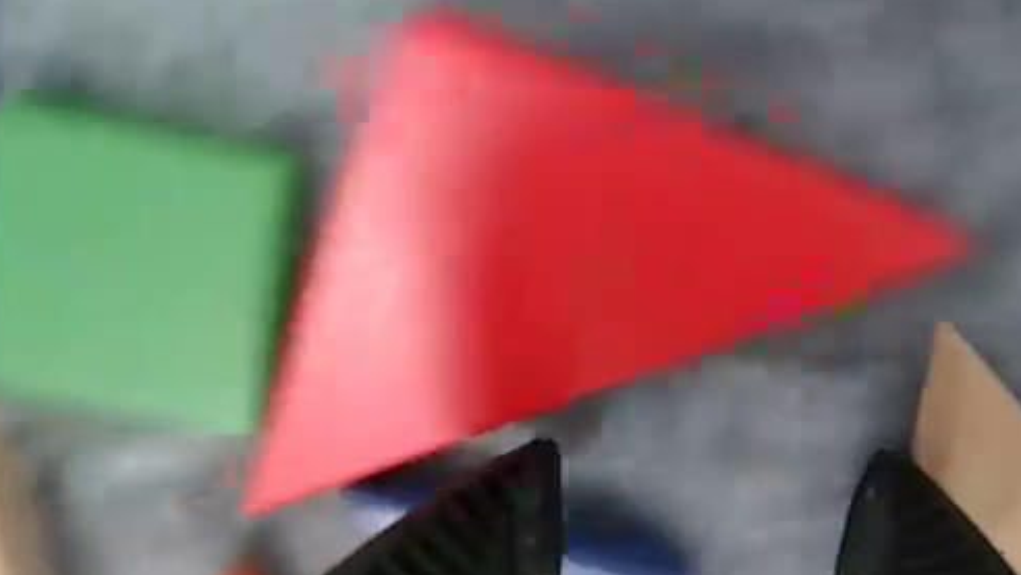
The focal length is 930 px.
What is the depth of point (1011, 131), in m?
0.11
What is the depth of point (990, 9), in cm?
10.4
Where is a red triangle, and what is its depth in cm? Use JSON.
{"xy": [563, 281], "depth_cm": 11.0}
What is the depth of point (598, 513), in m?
0.13
